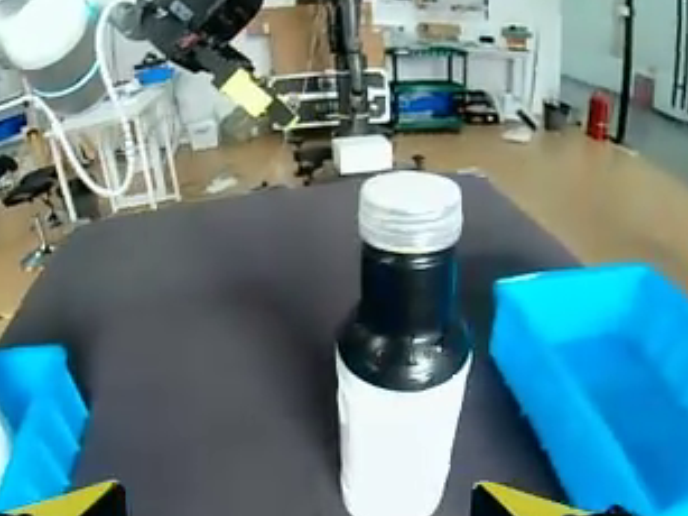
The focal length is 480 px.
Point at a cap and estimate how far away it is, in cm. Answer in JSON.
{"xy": [413, 209], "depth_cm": 16.3}
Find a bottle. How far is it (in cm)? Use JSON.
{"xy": [402, 348], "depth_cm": 19.1}
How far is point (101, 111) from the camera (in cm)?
205.8
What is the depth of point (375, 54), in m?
3.216
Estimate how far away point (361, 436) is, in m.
0.221
